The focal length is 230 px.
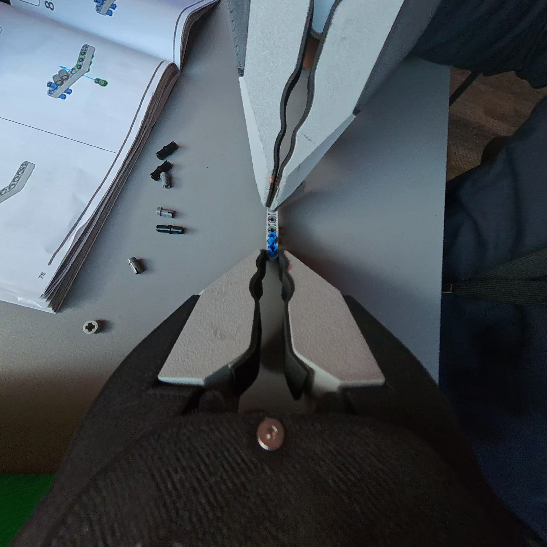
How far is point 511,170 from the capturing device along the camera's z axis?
18.5 cm

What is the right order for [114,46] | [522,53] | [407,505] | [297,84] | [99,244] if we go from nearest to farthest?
[407,505], [99,244], [114,46], [297,84], [522,53]

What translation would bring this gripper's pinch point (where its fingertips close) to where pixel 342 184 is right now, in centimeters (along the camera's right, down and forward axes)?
(5.5, -5.6, 3.0)

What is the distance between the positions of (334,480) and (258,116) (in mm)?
140

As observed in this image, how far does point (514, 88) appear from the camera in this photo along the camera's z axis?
1511mm

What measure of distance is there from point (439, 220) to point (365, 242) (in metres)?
0.071

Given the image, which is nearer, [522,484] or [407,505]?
[407,505]

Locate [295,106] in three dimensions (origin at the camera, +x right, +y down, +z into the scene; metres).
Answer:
(0.019, -0.141, 0.195)

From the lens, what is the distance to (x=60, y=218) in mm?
136

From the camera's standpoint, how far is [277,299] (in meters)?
0.151

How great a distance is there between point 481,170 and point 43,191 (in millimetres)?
343

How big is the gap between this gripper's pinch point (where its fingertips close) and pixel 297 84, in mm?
160

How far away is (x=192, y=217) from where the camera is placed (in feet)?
0.515

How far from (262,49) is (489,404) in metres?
0.253

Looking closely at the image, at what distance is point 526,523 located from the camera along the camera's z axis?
0.484 ft

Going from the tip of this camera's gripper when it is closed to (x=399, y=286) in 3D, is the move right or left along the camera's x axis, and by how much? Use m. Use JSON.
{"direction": "right", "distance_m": 0.092}

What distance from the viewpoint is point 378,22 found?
3.73 inches

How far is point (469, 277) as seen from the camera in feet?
0.623

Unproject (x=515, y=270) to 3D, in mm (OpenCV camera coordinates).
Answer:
(170, -2, 161)

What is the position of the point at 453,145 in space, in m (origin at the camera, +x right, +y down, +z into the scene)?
(1.025, -0.727, 1.306)

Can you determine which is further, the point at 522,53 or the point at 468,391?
the point at 522,53

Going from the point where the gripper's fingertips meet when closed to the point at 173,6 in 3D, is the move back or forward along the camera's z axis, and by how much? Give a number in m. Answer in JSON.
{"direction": "forward", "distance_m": 0.023}

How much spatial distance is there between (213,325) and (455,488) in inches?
2.78

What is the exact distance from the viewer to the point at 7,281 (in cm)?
12.3

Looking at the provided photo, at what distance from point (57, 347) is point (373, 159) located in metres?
0.253

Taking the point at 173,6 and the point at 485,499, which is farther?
the point at 173,6

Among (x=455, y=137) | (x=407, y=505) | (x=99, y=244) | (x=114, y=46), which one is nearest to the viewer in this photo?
(x=407, y=505)
